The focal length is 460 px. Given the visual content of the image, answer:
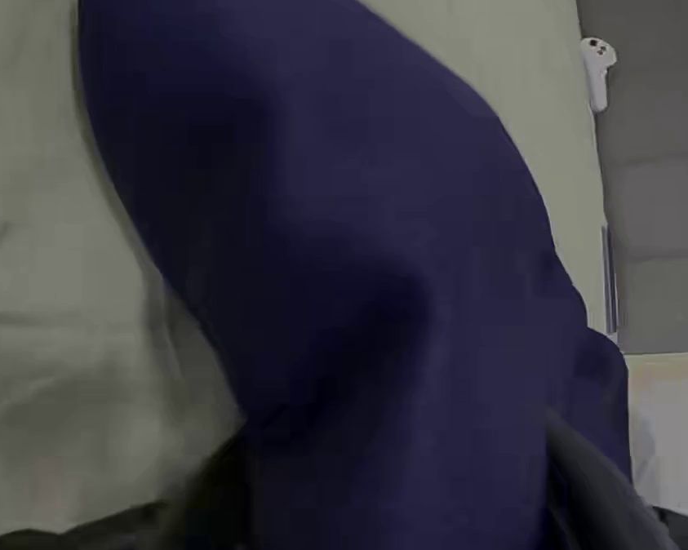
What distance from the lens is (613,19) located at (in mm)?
634

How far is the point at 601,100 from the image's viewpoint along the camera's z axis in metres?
0.641

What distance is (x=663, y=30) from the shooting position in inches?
22.80

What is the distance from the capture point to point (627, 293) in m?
0.679

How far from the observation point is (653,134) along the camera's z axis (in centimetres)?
61.7

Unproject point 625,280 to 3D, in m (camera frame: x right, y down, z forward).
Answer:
(0.464, 0.023, 0.679)

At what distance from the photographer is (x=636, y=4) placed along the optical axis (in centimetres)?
60.4

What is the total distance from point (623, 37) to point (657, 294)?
45.4cm

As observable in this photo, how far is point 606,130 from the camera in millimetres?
669

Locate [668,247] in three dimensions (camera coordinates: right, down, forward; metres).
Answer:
(0.519, -0.027, 0.626)

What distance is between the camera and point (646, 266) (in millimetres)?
653

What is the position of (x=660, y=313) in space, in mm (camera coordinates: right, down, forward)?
(511, 83, 642)

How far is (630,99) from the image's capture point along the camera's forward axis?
635mm
